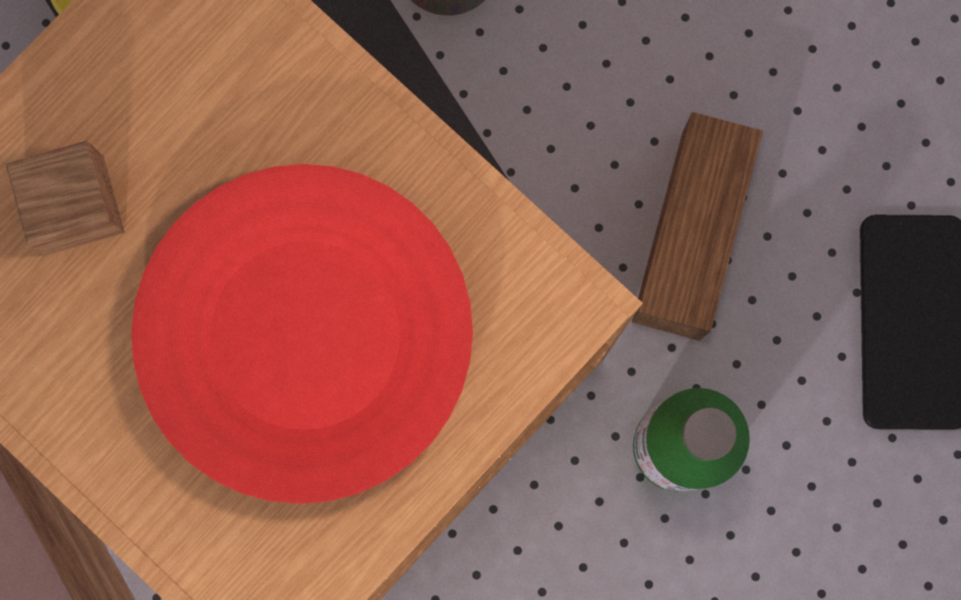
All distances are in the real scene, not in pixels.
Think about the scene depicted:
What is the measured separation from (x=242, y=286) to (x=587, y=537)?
400mm

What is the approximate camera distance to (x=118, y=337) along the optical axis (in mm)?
911

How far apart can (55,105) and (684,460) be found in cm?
41.7

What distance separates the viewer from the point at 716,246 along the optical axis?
1.178m

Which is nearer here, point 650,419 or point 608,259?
point 650,419

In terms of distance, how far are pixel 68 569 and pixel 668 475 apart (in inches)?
46.41

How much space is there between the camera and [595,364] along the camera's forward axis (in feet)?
3.925

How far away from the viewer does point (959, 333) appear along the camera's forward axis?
4.019 feet

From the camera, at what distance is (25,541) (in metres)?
2.033

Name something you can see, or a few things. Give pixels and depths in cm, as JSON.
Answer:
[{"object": "bottle", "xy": [691, 441], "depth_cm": 104.5}, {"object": "block", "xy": [697, 226], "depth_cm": 117.9}]

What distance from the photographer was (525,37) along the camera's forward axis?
4.135 ft

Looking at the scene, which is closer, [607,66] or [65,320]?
[65,320]

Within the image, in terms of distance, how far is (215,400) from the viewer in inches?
35.40

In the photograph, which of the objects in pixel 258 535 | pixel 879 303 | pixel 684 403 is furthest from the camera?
pixel 879 303

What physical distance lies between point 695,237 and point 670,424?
153 millimetres

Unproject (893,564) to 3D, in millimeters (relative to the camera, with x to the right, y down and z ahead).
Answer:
(277, 178, 1215)

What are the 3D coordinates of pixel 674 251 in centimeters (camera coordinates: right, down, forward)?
(12.6, -3.1, 117.7)

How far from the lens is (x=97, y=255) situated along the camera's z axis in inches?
36.07
